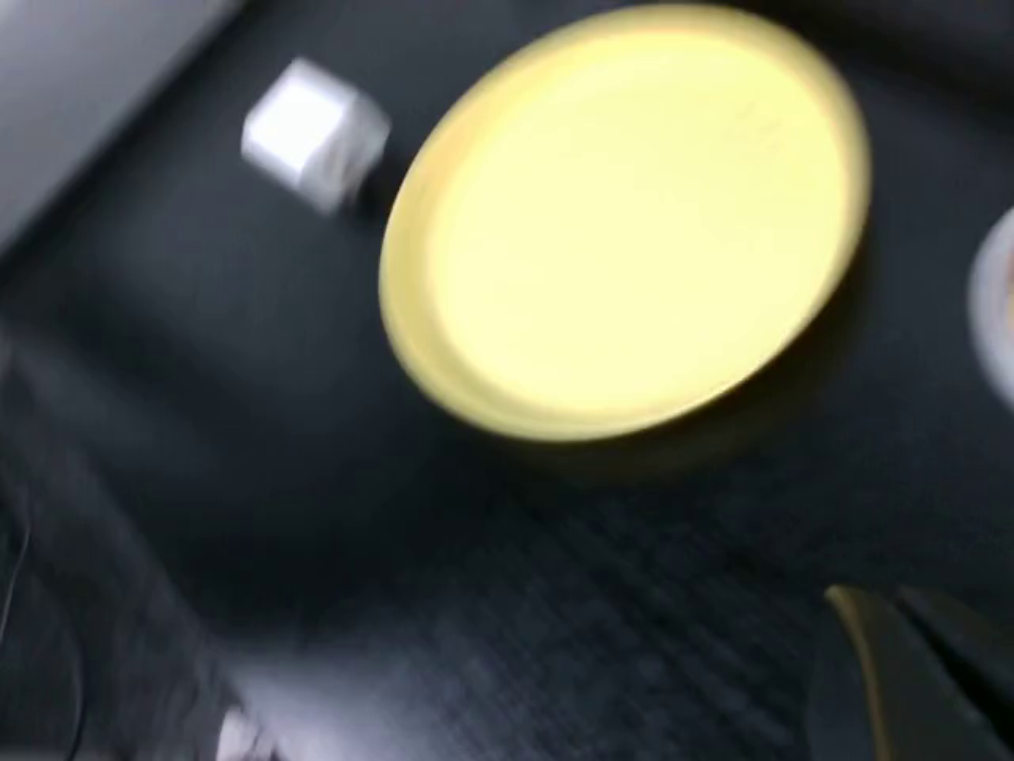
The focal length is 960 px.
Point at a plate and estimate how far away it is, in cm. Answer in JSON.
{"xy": [625, 214], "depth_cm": 38.5}
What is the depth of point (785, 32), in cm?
38.9
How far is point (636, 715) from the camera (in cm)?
31.0
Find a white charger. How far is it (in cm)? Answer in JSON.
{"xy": [312, 132], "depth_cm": 43.8}
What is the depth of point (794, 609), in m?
0.301
